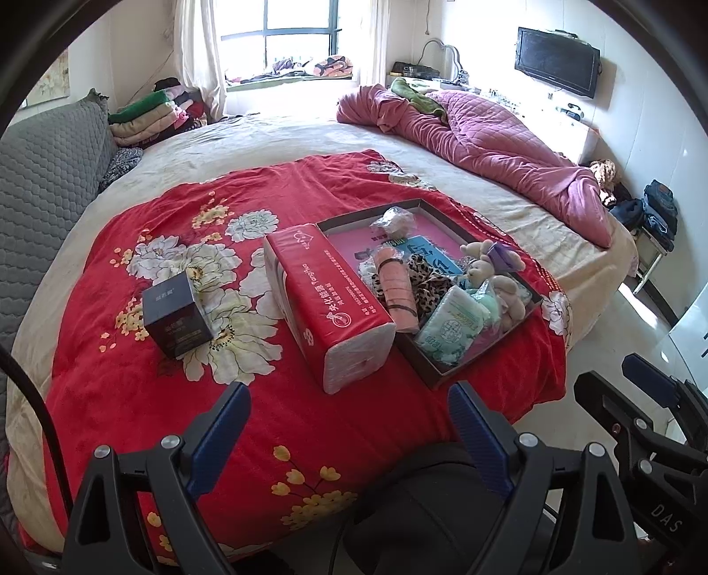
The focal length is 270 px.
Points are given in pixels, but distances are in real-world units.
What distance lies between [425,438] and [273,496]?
17.3 centimetres

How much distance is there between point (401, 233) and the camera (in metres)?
0.437

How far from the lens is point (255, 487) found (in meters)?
0.209

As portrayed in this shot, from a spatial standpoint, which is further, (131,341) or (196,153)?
(196,153)

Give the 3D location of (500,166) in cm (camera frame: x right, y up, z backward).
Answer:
(44.5, 42.6, -64.3)

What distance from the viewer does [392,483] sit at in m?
0.220

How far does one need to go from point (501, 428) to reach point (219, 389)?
0.285 metres

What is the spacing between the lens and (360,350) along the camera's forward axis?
242 millimetres

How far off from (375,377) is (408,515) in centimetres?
15.2

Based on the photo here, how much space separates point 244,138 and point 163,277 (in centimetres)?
90.0

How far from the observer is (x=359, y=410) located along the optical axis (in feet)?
0.880

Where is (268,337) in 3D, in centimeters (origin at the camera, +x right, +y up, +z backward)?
(-10.0, -3.4, -31.5)

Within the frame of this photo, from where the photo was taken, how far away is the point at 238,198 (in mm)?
552

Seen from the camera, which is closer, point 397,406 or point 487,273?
point 397,406

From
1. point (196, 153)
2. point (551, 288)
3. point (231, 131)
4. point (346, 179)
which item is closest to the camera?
point (551, 288)

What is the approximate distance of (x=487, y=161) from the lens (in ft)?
2.186

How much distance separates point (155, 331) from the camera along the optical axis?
26.4cm

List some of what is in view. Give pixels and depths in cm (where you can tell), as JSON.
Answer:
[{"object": "pink quilt", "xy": [487, 146], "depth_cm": 68.9}, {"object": "green tissue pack", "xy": [452, 325], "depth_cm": 26.6}, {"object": "grey quilted headboard", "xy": [40, 177]}, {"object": "rolled pink towel", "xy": [397, 290], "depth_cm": 27.5}, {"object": "plush toy", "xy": [485, 268], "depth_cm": 33.2}, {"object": "red flowered blanket", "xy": [111, 381]}]
